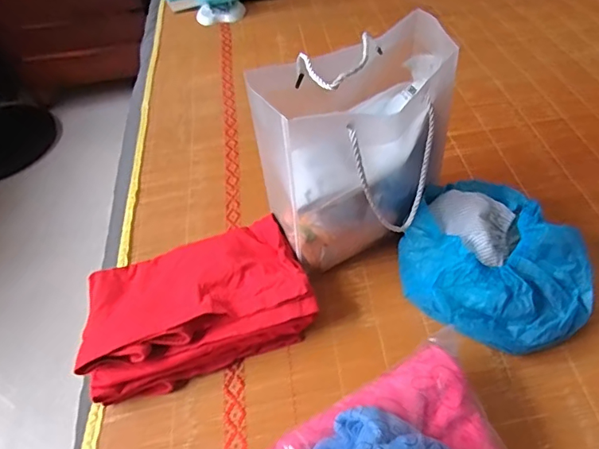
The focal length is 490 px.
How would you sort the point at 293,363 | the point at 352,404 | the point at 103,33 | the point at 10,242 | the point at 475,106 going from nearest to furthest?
1. the point at 352,404
2. the point at 293,363
3. the point at 475,106
4. the point at 10,242
5. the point at 103,33

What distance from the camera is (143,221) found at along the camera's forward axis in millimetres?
713

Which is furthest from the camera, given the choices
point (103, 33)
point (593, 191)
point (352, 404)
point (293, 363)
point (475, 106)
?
point (103, 33)

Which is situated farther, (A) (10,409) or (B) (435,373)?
(A) (10,409)

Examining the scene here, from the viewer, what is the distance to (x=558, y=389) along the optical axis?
1.554 feet

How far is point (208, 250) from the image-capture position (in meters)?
0.58

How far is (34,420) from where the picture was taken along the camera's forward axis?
2016 mm

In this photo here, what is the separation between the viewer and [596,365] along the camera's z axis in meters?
0.49

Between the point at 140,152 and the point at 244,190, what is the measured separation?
20.9 cm

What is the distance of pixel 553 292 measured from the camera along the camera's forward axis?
49.7 cm

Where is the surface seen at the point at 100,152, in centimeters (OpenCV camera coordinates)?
(-65.4, -23.9, 166.5)

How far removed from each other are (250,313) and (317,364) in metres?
0.09

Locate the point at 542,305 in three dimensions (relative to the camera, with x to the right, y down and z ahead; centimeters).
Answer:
(25.1, 8.4, 49.5)

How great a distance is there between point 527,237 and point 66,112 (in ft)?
5.51

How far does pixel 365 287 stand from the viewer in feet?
1.93

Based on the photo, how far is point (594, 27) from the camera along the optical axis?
0.96 m

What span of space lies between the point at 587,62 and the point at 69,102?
5.331 feet

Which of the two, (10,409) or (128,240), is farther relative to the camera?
(10,409)

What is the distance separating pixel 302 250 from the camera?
22.11 inches

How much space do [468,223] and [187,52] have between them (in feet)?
2.43

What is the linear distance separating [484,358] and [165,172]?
0.54 m

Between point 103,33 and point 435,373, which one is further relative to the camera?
point 103,33

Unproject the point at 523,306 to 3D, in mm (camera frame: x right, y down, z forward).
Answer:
(226, 83, 487)
